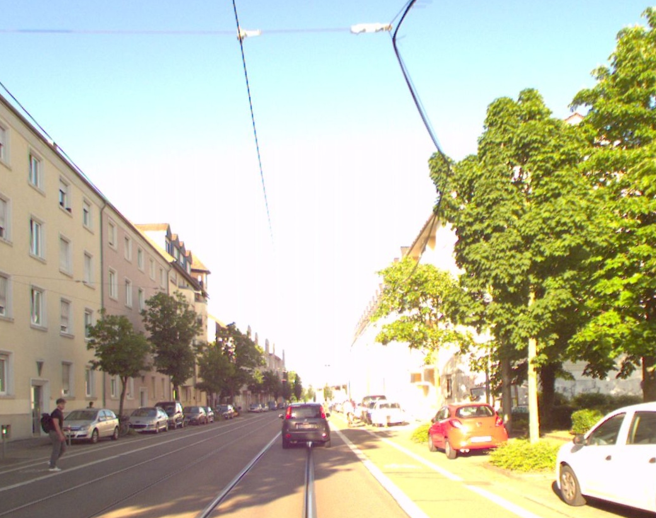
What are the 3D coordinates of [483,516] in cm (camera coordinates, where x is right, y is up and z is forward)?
(202, -327, 749)

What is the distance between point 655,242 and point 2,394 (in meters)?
23.3

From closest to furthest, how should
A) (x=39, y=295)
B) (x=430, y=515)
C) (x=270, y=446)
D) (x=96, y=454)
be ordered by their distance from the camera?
1. (x=430, y=515)
2. (x=96, y=454)
3. (x=270, y=446)
4. (x=39, y=295)

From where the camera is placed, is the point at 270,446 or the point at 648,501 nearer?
the point at 648,501

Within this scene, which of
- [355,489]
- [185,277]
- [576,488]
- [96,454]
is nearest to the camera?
[576,488]

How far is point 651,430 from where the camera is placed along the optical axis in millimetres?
7008

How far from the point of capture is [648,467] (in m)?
6.85

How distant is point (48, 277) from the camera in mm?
29296

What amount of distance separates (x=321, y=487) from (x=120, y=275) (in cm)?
3374

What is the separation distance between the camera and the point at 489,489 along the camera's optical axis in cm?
1000

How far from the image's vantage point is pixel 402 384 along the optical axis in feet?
161

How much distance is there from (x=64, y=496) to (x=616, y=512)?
8385 millimetres

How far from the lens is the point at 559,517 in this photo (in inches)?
298

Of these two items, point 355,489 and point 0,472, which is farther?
point 0,472

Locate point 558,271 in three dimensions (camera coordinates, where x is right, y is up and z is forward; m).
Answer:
(4.75, -0.35, 13.15)

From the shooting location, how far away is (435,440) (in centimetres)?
1761

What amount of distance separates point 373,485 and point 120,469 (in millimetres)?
6774

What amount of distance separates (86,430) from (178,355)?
19.7 meters

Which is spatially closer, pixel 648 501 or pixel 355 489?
pixel 648 501

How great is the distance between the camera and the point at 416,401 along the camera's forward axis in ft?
141

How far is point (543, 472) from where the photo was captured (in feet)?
37.2

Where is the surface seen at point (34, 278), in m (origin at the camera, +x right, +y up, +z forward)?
(-13.37, -0.95, 27.77)

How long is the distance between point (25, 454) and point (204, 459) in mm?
7389
